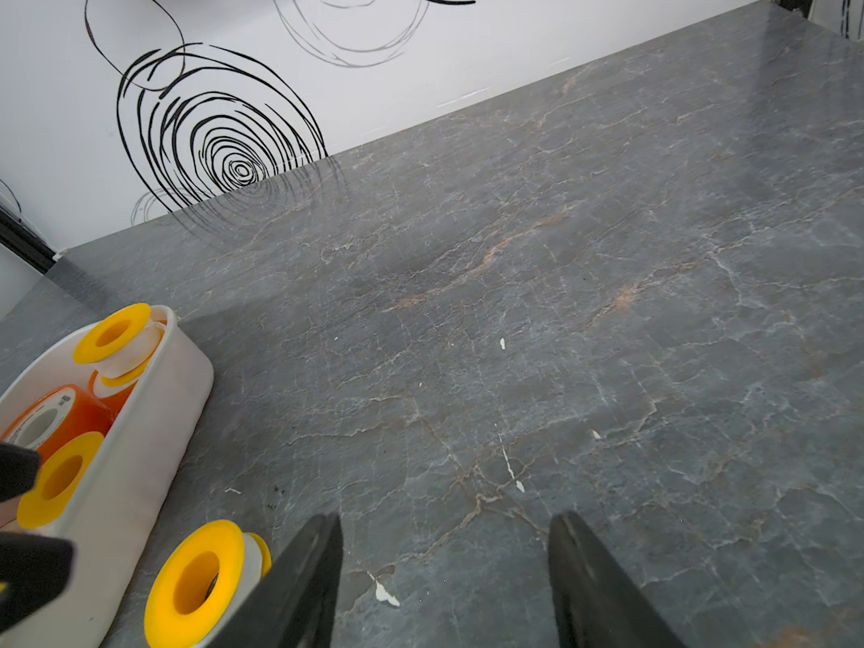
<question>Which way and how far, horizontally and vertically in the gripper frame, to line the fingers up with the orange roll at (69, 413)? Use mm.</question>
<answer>Left 280 mm, then down 114 mm</answer>
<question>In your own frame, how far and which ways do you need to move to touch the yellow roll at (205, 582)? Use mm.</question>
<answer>Left 135 mm, then down 145 mm, then forward 74 mm</answer>
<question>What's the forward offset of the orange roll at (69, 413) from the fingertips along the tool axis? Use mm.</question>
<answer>168 mm</answer>
